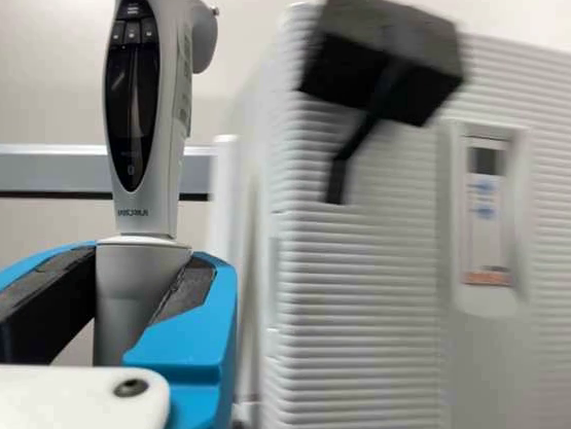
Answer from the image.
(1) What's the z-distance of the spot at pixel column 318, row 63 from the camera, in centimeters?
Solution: 28.6 cm or so.
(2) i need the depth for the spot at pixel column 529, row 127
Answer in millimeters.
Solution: Roughly 370 mm.
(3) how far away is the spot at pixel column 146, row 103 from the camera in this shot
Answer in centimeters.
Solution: 11.8 cm, roughly.
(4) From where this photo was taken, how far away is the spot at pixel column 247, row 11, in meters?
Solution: The depth is 1.198 m.
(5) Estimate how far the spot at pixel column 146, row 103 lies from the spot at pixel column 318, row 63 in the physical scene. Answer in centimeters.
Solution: Approximately 18.9 cm.
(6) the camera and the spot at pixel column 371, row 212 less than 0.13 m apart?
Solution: nope
